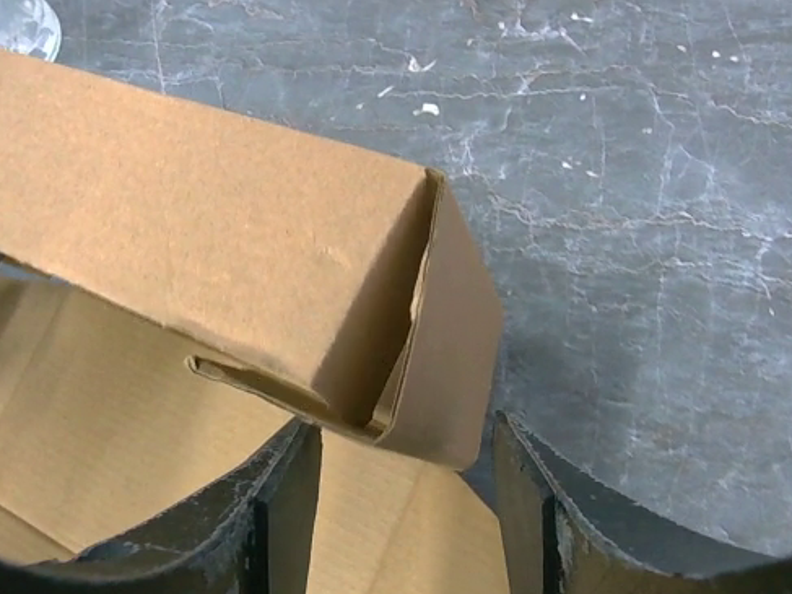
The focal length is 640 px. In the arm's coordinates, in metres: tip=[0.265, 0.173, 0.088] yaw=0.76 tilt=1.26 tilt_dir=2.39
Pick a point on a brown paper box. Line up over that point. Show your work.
Brown paper box: at (316, 261)
Spot straight below the gripper: (403, 430)
Offset right in the image: about -0.008 m
Offset up in the image: about 0.023 m
Image right, in the arm's axes = (cos(yaw), sin(yaw)) = (cos(0.76), sin(0.76)) = (0.725, 0.689)
Image up, in the arm's axes = (-sin(yaw), cos(yaw)) = (-0.689, 0.725)
Move = offset right * image right + offset up * image up = -0.008 * (0.725, 0.689) + 0.023 * (-0.689, 0.725) = (-0.022, 0.011) m
Goal = tip + move = (0.265, 0.173) + (-0.022, 0.011) = (0.243, 0.184) m
Length of the move = sqrt((-0.022)^2 + 0.011^2) = 0.025 m
Already lined up (within 0.02 m)? 0.025 >= 0.02, so no
